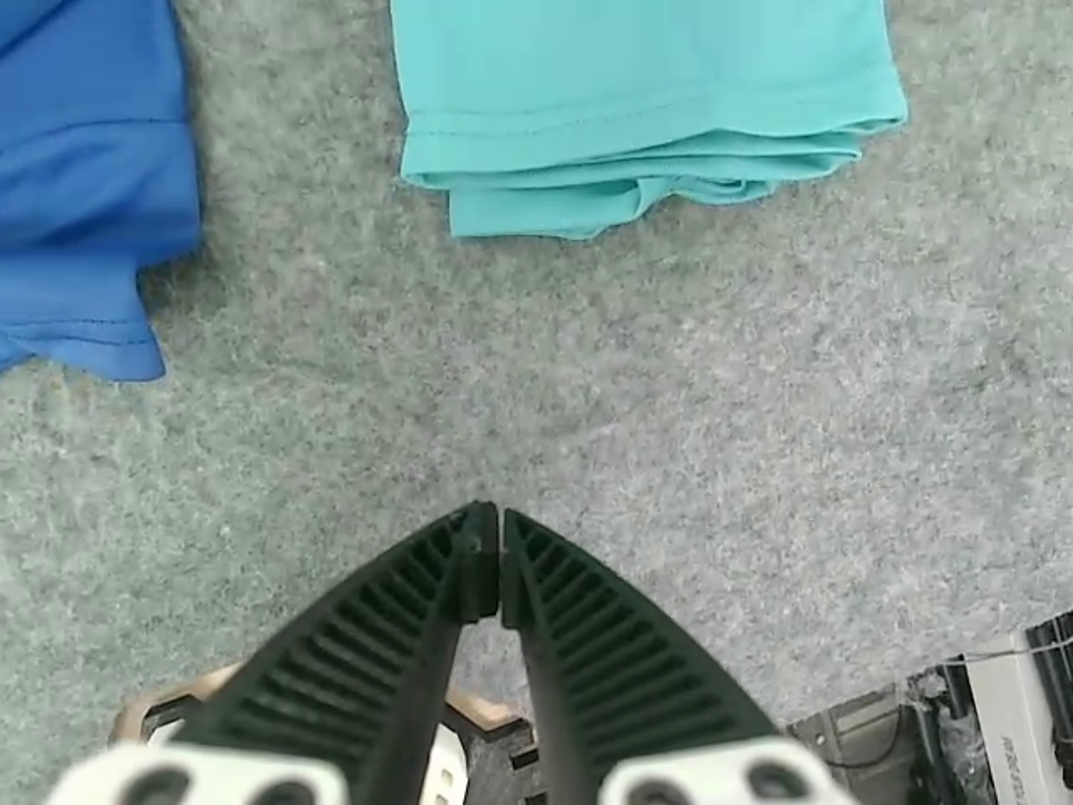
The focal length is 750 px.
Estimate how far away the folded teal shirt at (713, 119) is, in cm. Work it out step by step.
Real size ≈ 14.7 cm
Opposite edges: (408, 119), (904, 119)
Apparent size = 904 − 408 = 496 px
Depth = focal length × real size / apparent size = 750 × 14.7 / 496 = 22.2 cm
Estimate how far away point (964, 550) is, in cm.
28.6
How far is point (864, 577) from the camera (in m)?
0.281
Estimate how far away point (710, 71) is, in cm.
22.0
